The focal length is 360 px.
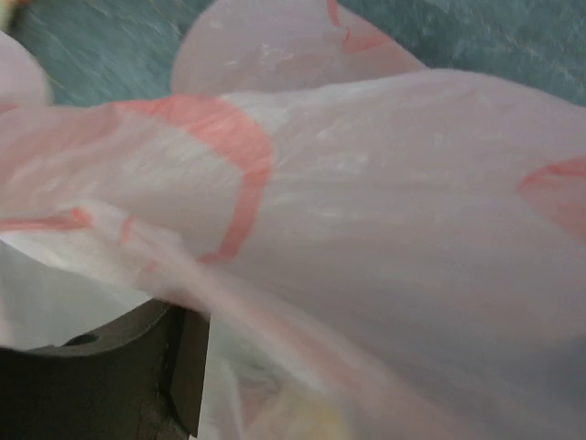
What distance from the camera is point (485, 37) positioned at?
0.806ft

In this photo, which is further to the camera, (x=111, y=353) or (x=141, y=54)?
(x=141, y=54)

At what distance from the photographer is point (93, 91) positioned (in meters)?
0.311

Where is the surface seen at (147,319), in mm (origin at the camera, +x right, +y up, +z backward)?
(-35, -24, -88)

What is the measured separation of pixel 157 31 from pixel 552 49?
0.292 m

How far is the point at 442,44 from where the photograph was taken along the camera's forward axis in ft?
0.826

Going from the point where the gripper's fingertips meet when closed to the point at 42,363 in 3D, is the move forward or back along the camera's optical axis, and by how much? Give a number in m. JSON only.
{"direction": "back", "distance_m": 0.103}

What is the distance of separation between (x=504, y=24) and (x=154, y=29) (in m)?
0.262

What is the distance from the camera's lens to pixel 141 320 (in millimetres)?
88

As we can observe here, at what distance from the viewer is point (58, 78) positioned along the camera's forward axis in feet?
1.030

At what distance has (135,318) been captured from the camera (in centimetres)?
8.9

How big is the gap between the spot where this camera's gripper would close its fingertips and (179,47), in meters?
0.230

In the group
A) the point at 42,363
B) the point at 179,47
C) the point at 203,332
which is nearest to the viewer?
the point at 42,363

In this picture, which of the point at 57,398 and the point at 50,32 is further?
the point at 50,32

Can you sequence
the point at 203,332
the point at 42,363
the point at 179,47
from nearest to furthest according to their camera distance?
the point at 42,363 → the point at 203,332 → the point at 179,47

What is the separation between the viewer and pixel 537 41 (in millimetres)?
241

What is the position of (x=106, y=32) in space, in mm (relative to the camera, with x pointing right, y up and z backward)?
(-154, 157, -295)

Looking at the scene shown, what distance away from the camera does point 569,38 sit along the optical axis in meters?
0.237

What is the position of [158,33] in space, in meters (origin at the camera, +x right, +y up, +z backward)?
(-0.107, 0.152, -0.287)

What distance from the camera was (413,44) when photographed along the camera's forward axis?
255mm

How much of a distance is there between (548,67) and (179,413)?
29.9 centimetres

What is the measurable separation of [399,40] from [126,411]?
274mm

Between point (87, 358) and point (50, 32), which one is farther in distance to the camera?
point (50, 32)

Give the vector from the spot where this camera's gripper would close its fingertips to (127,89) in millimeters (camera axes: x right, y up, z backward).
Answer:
(-138, 133, -156)

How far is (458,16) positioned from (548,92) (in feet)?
0.270
